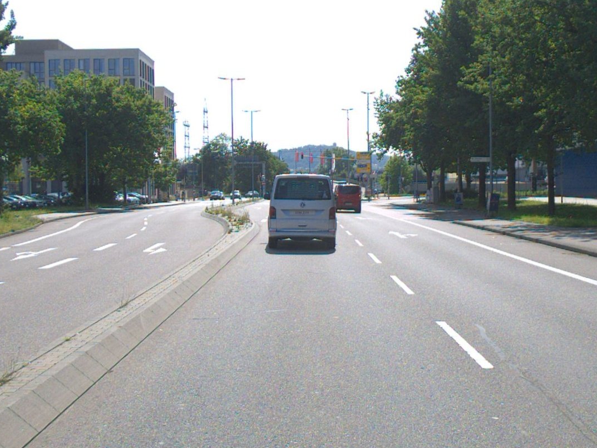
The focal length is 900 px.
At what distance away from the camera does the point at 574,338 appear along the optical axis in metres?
9.77

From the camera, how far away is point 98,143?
74.6m

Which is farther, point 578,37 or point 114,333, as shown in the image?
point 578,37

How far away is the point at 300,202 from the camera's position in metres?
23.3

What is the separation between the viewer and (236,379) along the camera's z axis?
7616 millimetres

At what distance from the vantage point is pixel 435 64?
56.9 metres

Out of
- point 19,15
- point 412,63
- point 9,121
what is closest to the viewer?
point 19,15

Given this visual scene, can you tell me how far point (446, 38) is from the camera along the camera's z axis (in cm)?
5640

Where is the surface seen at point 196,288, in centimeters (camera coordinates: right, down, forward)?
(-157, 94, 1395)

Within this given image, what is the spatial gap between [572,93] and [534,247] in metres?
17.2

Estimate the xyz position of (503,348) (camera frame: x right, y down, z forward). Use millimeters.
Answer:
(2051, 1184, 8979)

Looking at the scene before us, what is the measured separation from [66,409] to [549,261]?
15526mm

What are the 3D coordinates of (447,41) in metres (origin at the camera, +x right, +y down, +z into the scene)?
(9.47, -11.04, 56.44)

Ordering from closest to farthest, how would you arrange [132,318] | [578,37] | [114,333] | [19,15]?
[114,333] → [132,318] → [578,37] → [19,15]

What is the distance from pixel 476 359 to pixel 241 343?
2.42 metres

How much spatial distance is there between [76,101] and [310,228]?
181ft

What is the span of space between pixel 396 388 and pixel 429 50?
52.9m

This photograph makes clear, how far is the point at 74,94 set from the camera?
245 ft

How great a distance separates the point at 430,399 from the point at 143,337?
12.4ft

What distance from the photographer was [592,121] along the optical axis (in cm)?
4446

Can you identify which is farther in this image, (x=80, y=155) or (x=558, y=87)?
(x=80, y=155)

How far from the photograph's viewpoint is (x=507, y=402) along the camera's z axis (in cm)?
676

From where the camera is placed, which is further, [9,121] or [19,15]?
[9,121]
